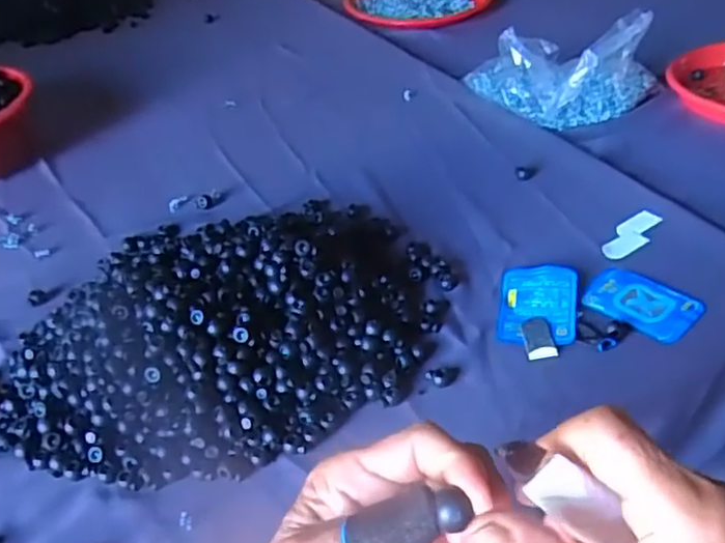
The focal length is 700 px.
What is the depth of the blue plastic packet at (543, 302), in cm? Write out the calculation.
Edges: (499, 305), (577, 305)
Actual size ≈ 6.9 cm
Size in the image = 577 − 499 = 78 px
Depth = focal length × actual size ÷ size in the image = 700 × 6.9 ÷ 78 = 61.9 cm
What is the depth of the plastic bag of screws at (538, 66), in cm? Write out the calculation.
Edges: (470, 89), (643, 64)
Actual size ≈ 21.9 cm
Size in the image = √((643 − 470)² + (89 − 64)²) = 175 px
Depth = focal length × actual size ÷ size in the image = 700 × 21.9 ÷ 175 = 87.6 cm
